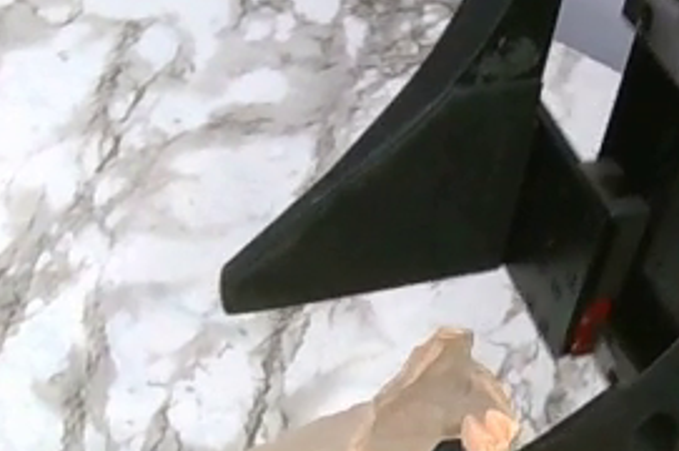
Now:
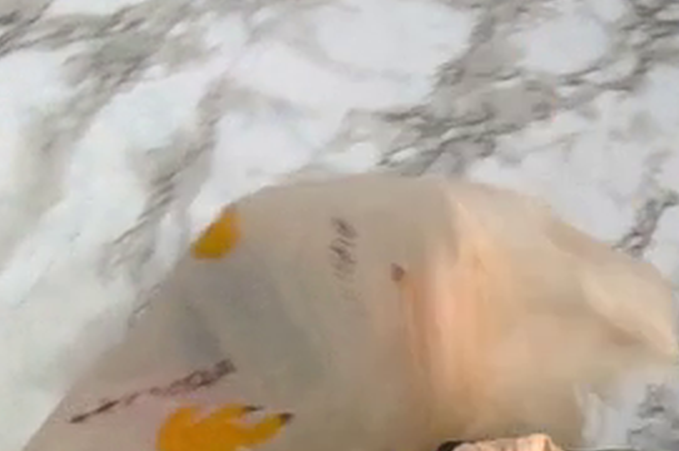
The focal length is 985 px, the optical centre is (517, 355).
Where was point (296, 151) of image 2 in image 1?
[186, 323]
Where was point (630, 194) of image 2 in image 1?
hidden
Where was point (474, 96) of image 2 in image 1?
hidden
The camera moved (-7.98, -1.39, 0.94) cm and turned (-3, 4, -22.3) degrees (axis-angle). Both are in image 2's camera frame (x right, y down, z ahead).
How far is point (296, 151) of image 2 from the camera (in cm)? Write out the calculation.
In image 1: (186, 323)
Lens distortion: small
Corrected for the turn = (186, 323) rotated by (3, -4, 22.3) degrees = (155, 130)
Shift in x = 155 - 296 = -141 px
Pixels from centre = 155 - 517 = -362 px
Depth = (focal length · move right - pixels from centre · move ahead) / shift = (985 · (-7.98) - (-362) · 0.94) / (-141) = (-7860.3 - (-340.28)) / (-141) = -7520.02 / (-141) = 53.3 cm
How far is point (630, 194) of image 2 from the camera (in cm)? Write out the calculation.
In image 1: hidden, so can't triangulate
Depth ≈ 64.4 cm
